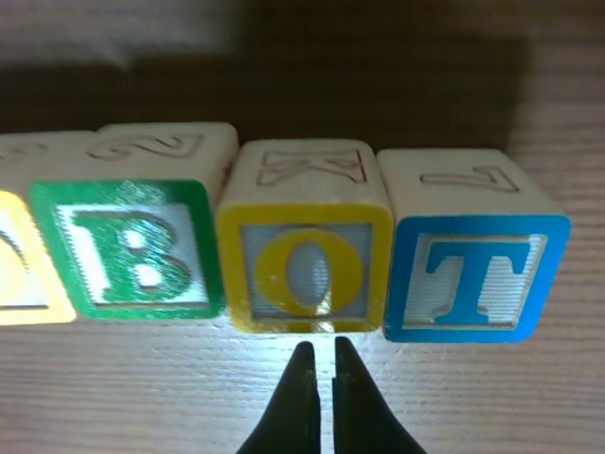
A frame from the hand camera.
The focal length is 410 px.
Input: Not the pixel distance, the real one: how far is the spot at pixel (x=72, y=283) from the spot at pixel (x=209, y=213), in cm? Digits only.
Output: 3.1
Input: Now find how far the spot at pixel (x=23, y=334) is from the spot at pixel (x=361, y=52). Answer in cm. Digits only.
Output: 12.8
Input: Please tell me the depth of the spot at pixel (x=72, y=283) as seen from the camera. Answer in cm. Digits only.
Output: 7.6
Input: What's the distance to the spot at pixel (x=361, y=52) from the camera position, in cm? Digits only.
Output: 8.3
Input: Quick one: depth of the spot at pixel (x=23, y=334), in cm? Digits only.
Output: 12.7
Input: Report the point-to-point distance between the spot at pixel (x=488, y=304) and the spot at pixel (x=518, y=201). Answer in cm. Digits only.
Output: 2.0
Input: quick q: the spot at pixel (x=488, y=304) under 17 cm from the cam? Return a boolean.
Output: True
Input: How far is the spot at pixel (x=209, y=213) from where the picture was taken, in cm? Digits only.
Output: 6.8
